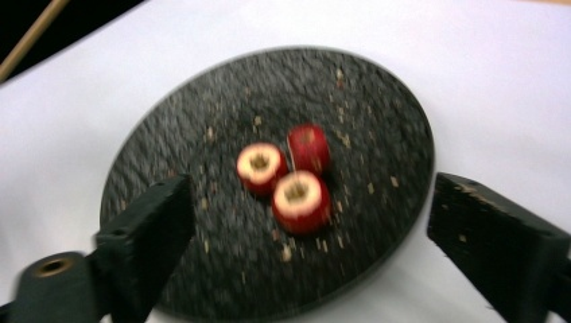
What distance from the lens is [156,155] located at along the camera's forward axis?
0.214 metres

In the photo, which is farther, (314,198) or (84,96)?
(84,96)

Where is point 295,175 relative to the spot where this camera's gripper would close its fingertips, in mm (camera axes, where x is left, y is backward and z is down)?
(3, -43, 1)

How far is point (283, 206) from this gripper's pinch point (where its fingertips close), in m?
0.039

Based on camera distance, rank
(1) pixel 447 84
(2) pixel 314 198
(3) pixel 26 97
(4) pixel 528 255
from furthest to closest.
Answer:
1. (3) pixel 26 97
2. (1) pixel 447 84
3. (2) pixel 314 198
4. (4) pixel 528 255

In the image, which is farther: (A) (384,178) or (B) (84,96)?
(B) (84,96)

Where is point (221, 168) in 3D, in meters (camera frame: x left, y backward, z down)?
(0.043, -0.199, 0.005)

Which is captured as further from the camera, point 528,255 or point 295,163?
point 295,163

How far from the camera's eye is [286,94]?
8.77 inches

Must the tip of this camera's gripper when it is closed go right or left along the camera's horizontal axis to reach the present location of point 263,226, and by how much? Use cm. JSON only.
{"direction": "left", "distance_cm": 2.1}

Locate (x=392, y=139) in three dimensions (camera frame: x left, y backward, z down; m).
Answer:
(-0.062, -0.168, -0.013)

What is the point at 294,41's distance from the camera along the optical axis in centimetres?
28.9

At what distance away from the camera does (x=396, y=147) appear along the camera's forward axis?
0.164 m

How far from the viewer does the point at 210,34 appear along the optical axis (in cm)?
34.2

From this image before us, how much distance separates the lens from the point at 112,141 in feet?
0.864

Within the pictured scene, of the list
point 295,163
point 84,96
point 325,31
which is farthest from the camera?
point 84,96

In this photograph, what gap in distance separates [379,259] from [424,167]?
0.054 meters

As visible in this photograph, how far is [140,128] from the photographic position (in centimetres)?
22.6

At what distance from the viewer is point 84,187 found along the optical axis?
237 mm

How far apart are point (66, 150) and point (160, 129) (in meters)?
0.120

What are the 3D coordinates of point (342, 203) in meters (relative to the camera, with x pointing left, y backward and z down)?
(-0.032, -0.160, 0.023)

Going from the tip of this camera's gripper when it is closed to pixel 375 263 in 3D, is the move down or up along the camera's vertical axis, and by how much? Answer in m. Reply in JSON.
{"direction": "down", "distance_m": 0.038}

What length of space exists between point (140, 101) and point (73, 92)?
11.4 cm

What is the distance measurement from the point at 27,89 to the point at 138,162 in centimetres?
29.1

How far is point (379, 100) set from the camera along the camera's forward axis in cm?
18.9

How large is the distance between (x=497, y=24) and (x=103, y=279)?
30.0 cm

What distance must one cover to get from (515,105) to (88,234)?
0.299 metres
